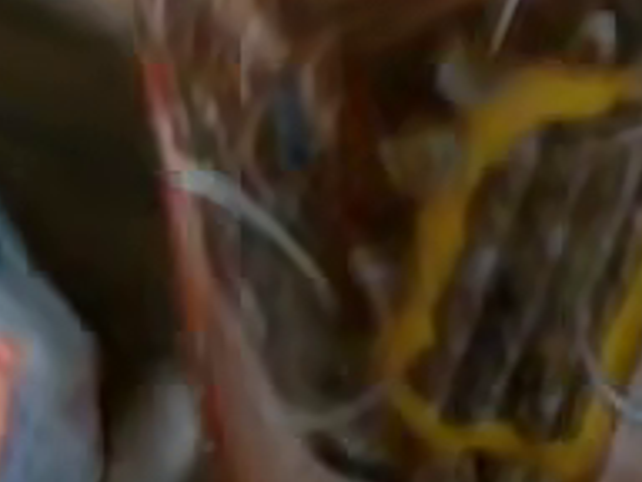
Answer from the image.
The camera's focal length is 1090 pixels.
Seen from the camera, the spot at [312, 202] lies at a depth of 6.4 centimeters.
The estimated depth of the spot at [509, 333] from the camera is 6.3 centimeters.
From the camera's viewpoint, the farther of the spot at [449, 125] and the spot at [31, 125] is the spot at [31, 125].
